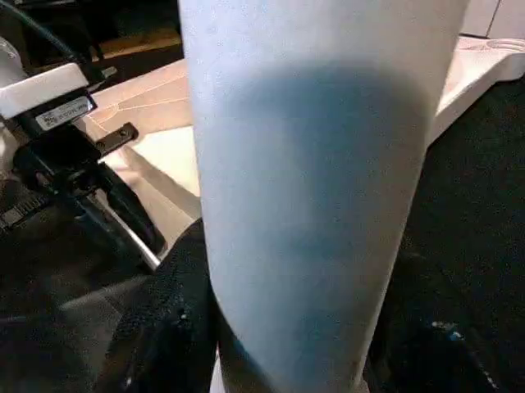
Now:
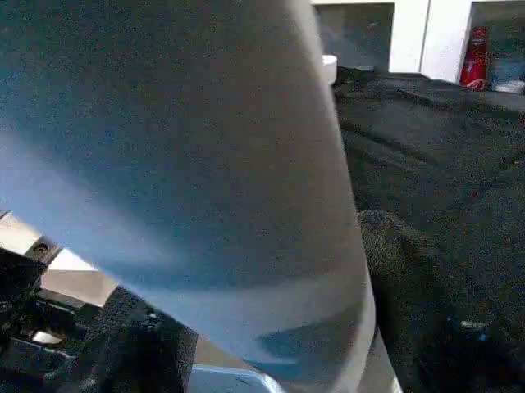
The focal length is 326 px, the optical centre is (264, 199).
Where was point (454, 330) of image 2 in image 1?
on the gripper
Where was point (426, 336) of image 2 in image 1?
on the gripper
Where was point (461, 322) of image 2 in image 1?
on the gripper
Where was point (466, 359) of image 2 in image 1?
on the gripper
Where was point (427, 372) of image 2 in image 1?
on the gripper
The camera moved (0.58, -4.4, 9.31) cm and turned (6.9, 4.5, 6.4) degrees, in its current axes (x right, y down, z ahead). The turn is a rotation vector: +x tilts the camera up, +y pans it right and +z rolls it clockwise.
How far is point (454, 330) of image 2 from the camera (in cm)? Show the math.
In image 1: it moves with the camera, so can't triangulate
Depth by eye ≈ 6.1 cm
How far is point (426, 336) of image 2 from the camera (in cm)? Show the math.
In image 1: it moves with the camera, so can't triangulate
Depth by eye ≈ 6.4 cm
